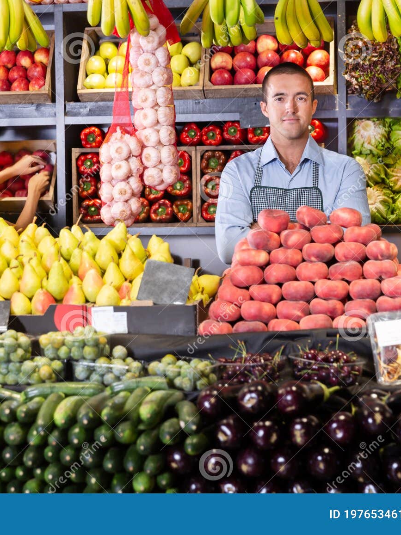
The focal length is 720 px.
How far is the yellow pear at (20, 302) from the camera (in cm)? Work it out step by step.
Edges: (18, 291), (18, 315)
Physical size: about 7.6 cm
Apparent size = 315 - 291 = 24 px
Distance = focal length * physical size / apparent size = 720 * 7.6 / 24 = 228.0 cm
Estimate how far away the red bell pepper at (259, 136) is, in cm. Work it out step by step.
Edges: (246, 134), (269, 134)
Physical size: about 13.6 cm
Apparent size = 269 - 246 = 23 px
Distance = focal length * physical size / apparent size = 720 * 13.6 / 23 = 425.7 cm
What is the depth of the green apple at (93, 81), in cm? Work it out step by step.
Edges: (84, 81), (105, 81)
Physical size: about 12.8 cm
Apparent size = 105 - 84 = 21 px
Distance = focal length * physical size / apparent size = 720 * 12.8 / 21 = 438.9 cm
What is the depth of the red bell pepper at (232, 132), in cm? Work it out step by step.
Edges: (222, 134), (246, 134)
Physical size: about 14.6 cm
Apparent size = 246 - 222 = 24 px
Distance = focal length * physical size / apparent size = 720 * 14.6 / 24 = 438.0 cm
